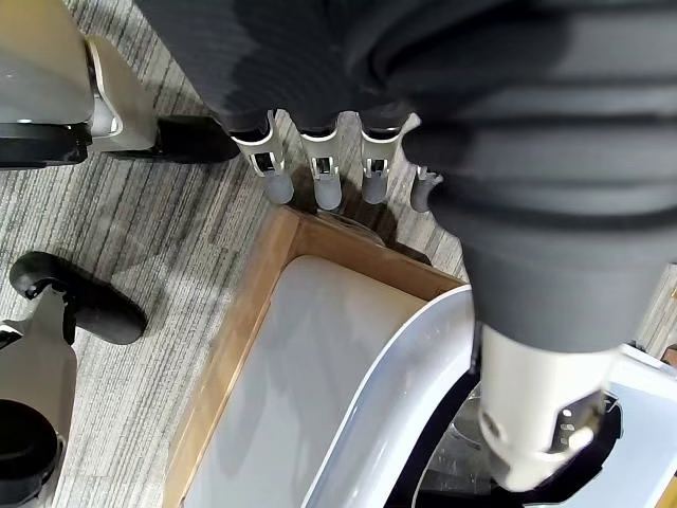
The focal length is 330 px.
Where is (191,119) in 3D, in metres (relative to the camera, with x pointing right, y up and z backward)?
(-0.223, 0.223, -0.478)

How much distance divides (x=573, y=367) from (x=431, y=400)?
0.253 feet

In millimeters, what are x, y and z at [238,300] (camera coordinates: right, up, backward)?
(-180, -44, -551)

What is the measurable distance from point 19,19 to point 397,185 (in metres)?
0.548

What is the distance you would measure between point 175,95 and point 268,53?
0.522 meters

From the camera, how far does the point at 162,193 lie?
20.11 inches

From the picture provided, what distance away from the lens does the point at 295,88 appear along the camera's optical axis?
0.259 ft

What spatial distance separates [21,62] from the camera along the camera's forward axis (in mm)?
187

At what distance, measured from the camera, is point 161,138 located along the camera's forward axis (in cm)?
45.9

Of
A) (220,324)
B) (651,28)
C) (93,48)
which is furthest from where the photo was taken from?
(220,324)

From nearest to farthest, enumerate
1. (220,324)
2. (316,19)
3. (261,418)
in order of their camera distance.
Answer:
(316,19) → (261,418) → (220,324)

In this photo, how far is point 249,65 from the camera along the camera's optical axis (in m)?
0.073

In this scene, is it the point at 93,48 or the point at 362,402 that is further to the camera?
the point at 93,48

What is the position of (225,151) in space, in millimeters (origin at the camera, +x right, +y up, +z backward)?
(-184, 186, -504)

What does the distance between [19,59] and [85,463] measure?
0.658 metres

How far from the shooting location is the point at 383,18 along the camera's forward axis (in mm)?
52

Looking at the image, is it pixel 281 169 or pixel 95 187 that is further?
pixel 95 187

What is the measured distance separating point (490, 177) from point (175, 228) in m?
0.564

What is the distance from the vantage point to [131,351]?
1.825 feet

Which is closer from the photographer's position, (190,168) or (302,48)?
(302,48)

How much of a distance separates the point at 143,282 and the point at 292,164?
309mm

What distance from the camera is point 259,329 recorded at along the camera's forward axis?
426 millimetres

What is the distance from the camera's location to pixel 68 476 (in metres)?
0.574
